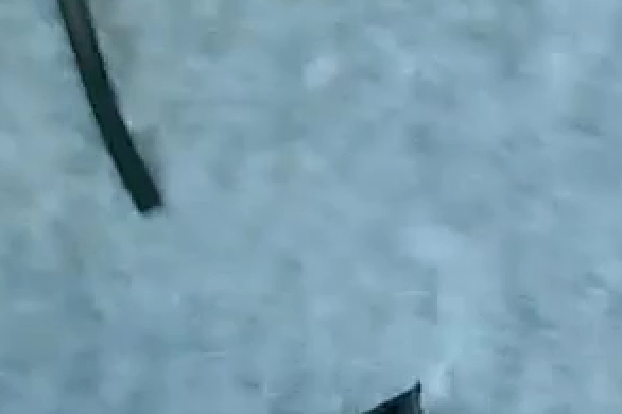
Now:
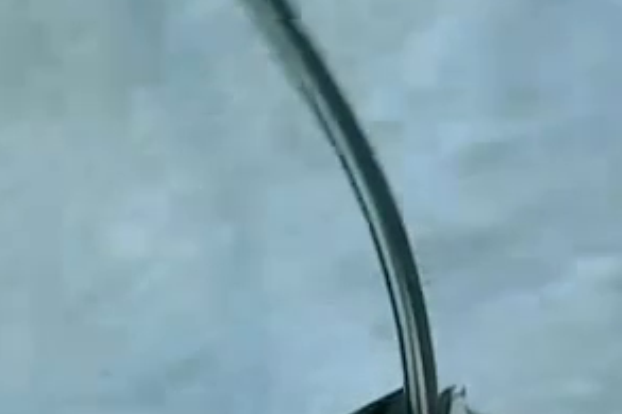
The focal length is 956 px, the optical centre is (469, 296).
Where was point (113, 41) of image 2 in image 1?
out of view
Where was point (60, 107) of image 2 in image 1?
out of view
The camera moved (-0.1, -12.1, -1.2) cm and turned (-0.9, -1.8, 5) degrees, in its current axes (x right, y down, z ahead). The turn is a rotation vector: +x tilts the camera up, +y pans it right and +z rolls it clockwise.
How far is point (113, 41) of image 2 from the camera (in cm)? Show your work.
Same point in image 1: out of view, so can't triangulate
Depth ≈ 13.8 cm
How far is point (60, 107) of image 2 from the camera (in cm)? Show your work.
Same point in image 1: out of view, so can't triangulate
Depth ≈ 14.3 cm
